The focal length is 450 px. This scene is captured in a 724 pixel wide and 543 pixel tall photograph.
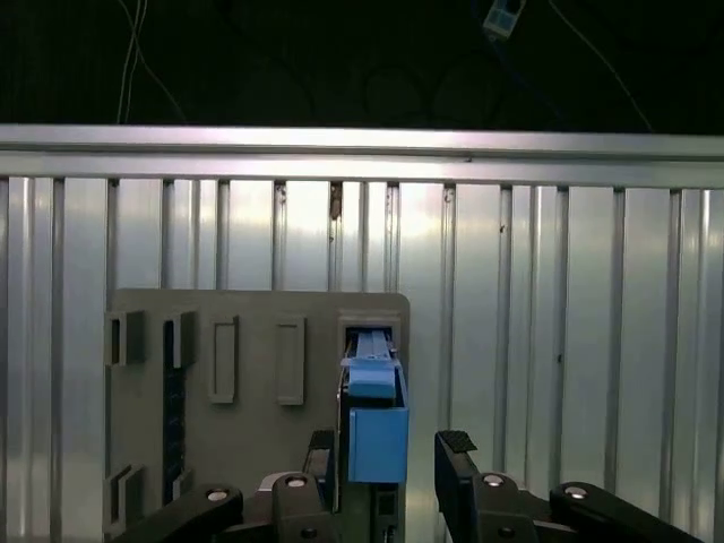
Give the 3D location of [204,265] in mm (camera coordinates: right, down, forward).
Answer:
(-111, -8, 320)

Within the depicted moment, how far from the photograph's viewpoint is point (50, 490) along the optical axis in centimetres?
32.3

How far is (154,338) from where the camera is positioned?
312mm

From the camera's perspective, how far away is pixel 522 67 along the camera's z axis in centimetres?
114.0

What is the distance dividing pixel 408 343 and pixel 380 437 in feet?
0.524

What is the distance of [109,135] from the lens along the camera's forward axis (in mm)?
319

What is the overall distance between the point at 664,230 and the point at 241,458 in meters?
0.340

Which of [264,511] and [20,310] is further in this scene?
[20,310]

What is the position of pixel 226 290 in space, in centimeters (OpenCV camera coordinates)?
(-9.2, 1.0, 31.3)

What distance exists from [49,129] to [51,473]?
0.250 metres

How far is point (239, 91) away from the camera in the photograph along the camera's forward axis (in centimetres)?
115.0

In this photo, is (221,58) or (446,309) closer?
(446,309)

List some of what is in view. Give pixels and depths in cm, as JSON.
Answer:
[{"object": "hard drive", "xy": [376, 434], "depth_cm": 15.8}]

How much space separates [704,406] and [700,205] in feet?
0.472

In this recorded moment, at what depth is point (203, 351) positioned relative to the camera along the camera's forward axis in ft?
1.016

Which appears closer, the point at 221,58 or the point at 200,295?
the point at 200,295

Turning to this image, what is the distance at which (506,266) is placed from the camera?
1.054 feet

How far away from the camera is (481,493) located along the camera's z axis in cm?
10.7
